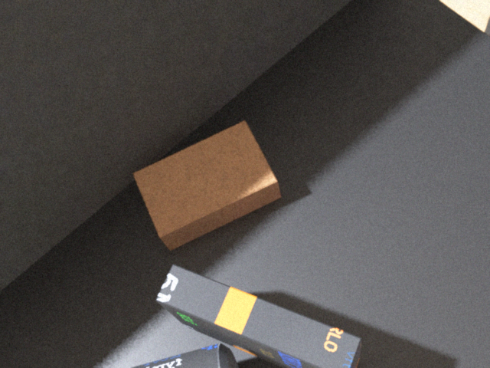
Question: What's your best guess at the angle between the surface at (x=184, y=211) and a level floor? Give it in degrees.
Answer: 0

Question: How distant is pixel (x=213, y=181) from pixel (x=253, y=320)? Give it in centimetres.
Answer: 12.2

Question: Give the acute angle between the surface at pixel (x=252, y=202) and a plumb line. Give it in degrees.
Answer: 0

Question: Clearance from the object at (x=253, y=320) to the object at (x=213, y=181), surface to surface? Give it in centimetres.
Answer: 3.9

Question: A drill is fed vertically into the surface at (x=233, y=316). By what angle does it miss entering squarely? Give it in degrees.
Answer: 0

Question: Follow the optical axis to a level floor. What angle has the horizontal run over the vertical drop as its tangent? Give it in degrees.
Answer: 25

